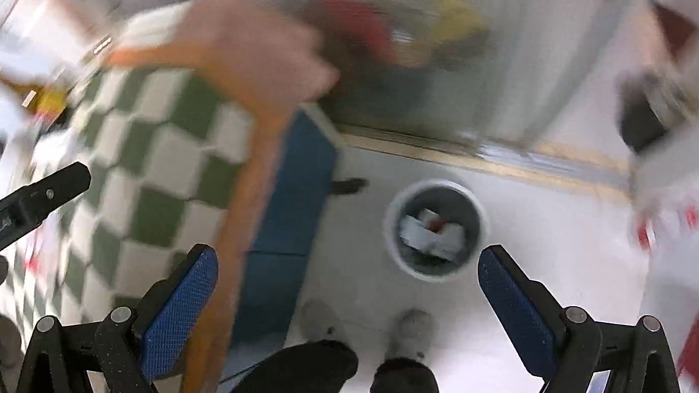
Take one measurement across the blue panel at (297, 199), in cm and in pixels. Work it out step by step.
Real size: about 32.1 cm
Edges: (281, 253), (319, 130)
Size in pixels = sqrt((319 - 281)^2 + (253 - 130)^2) = 129 px
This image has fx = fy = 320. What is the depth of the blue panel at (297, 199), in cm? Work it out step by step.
Depth = focal length * real size / size in pixels = 320 * 32.1 / 129 = 79.6 cm
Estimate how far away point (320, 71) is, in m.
0.53
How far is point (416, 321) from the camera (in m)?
0.83
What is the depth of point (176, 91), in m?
0.34
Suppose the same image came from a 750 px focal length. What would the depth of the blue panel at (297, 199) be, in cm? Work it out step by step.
Depth = focal length * real size / size in pixels = 750 * 32.1 / 129 = 186.6 cm
